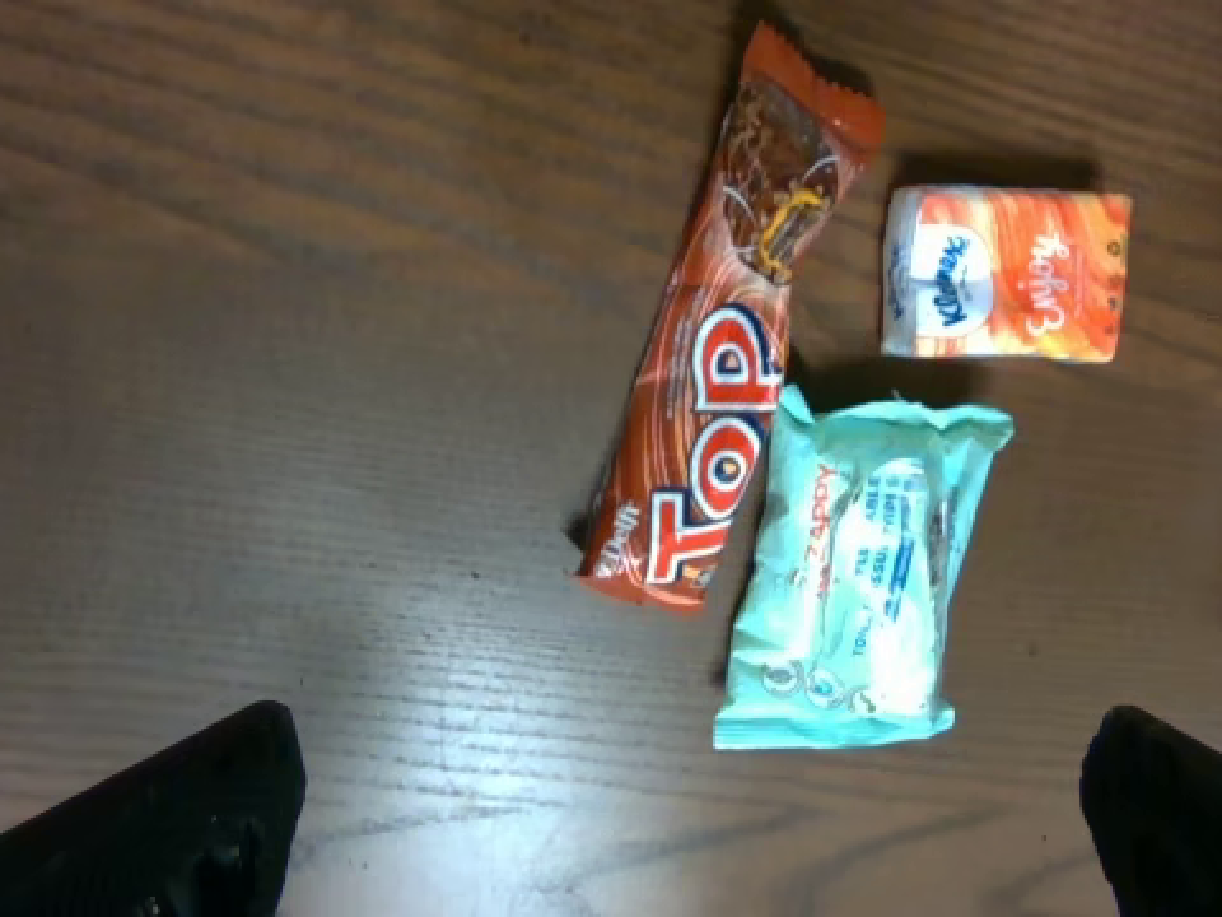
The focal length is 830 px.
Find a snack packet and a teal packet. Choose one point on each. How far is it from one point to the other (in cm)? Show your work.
Snack packet: at (798, 141), depth ≈ 23.6 cm
Teal packet: at (877, 467), depth ≈ 25.5 cm
Difference in the image plane ≈ 9.7 cm
Depth difference = 25.5 - 23.6 = 1.9 cm
Total distance = √(difference in the image plane² + depth difference²) = √(9.7² + 1.9²) = 9.9 cm
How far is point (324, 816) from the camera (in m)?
0.28
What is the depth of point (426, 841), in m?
0.29
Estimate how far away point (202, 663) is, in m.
0.26
